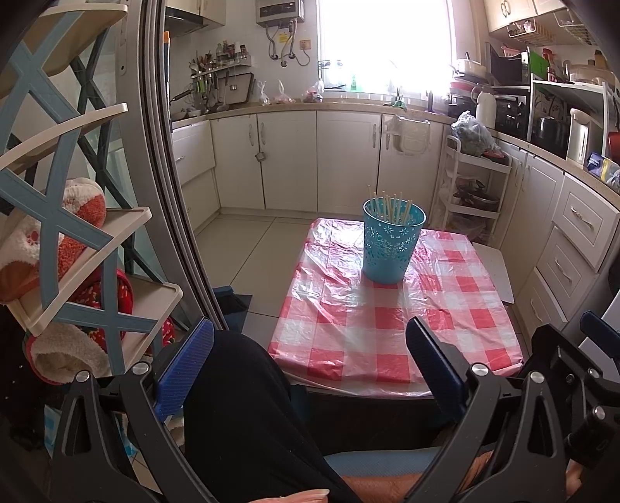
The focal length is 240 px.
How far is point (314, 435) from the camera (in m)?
0.58
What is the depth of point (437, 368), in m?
0.07
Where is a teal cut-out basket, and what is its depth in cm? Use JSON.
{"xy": [388, 243], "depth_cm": 43.9}
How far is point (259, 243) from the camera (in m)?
1.43
